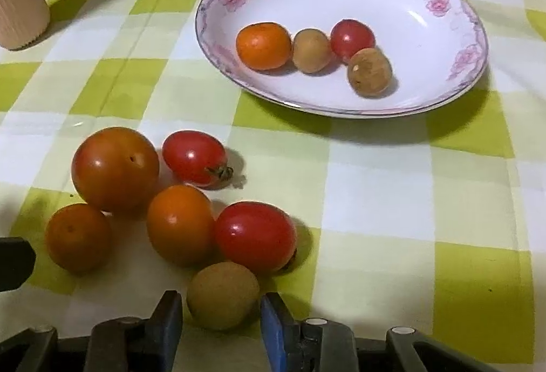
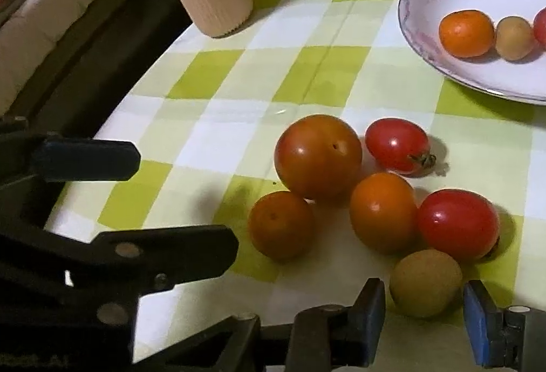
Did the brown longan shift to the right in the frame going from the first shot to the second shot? yes
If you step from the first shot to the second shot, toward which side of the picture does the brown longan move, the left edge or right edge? right edge
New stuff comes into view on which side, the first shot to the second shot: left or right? left
